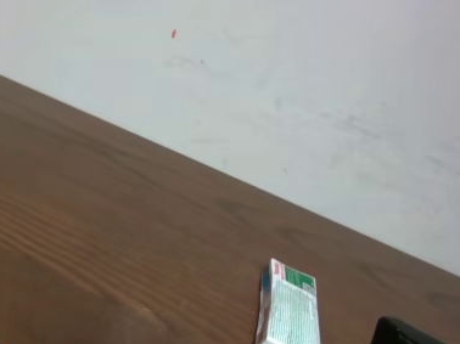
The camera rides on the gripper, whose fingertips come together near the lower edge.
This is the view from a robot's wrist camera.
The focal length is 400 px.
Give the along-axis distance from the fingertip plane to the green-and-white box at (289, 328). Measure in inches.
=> 6.9 inches.
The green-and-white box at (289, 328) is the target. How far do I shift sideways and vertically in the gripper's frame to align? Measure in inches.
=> 3.8 inches right / 6.6 inches down.
